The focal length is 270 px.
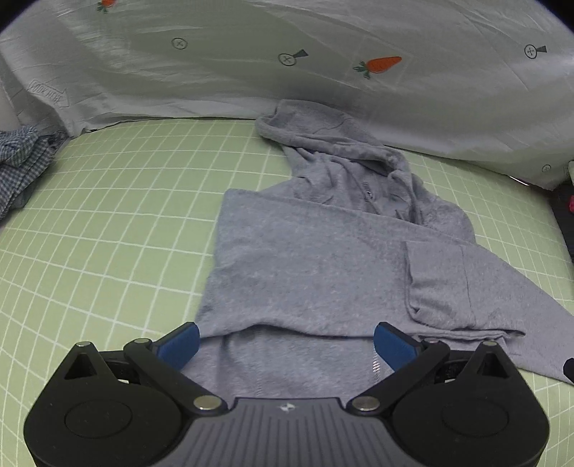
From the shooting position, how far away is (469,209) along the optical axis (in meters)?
0.346

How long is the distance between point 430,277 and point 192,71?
1.582 feet

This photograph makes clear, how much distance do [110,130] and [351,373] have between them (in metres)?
0.605

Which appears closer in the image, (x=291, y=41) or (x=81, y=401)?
(x=81, y=401)

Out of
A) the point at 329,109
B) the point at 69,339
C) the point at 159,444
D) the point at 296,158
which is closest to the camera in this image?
the point at 159,444

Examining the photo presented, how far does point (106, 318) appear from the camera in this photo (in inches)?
8.76

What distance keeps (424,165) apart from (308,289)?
326 mm

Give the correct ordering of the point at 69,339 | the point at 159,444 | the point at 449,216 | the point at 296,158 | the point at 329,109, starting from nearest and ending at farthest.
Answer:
the point at 159,444
the point at 69,339
the point at 449,216
the point at 296,158
the point at 329,109

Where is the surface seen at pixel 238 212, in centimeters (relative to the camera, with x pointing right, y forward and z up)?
(-5.2, 27.6, 5.1)

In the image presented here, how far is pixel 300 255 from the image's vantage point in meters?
0.262

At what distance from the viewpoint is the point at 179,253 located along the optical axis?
0.270 m

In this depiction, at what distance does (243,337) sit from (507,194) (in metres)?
0.546

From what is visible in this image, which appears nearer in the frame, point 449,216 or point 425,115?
point 449,216

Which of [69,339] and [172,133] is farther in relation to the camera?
[172,133]

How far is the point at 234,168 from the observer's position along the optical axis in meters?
0.350

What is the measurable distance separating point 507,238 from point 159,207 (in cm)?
52.0

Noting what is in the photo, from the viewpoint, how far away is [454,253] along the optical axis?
25.9cm

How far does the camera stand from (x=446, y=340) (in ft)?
0.716

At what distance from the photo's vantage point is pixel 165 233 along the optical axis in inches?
11.19

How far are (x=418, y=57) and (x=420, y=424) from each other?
1.385 feet

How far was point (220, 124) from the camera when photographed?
418mm

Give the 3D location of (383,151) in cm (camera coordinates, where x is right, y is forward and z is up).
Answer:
(13.1, 32.7, 14.9)

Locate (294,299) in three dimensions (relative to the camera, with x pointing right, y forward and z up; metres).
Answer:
(0.006, 0.241, -0.034)
